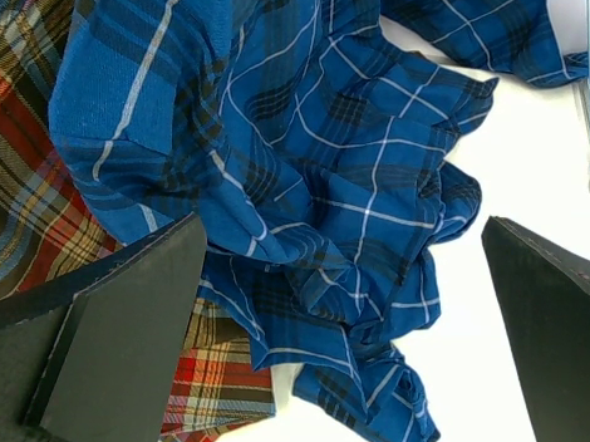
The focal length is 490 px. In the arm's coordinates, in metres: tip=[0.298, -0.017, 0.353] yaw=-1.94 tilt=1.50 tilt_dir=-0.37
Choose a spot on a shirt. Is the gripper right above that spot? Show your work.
Shirt: pixel (234, 88)
Going straight down, the gripper lands at: (338, 418)
Gap right in the picture ≈ -0.083 m
Gap up in the picture ≈ 0.186 m
Picture right, in the arm's axes = (cos(yaw), sin(yaw)) = (cos(-1.94), sin(-1.94)) = (-0.361, -0.933)
Picture up, in the arm's axes = (-sin(yaw), cos(yaw)) = (0.933, -0.361)
Move = gap right × picture right + gap up × picture up = -0.083 × (-0.361, -0.933) + 0.186 × (0.933, -0.361) = (0.204, 0.010) m
Goal = tip + move = (0.298, -0.017) + (0.204, 0.010) = (0.502, -0.007) m
Distance to move = √(0.204² + 0.010²) = 0.204 m
Lined up (within 0.02 m)? 0.204 ≥ 0.02, so no
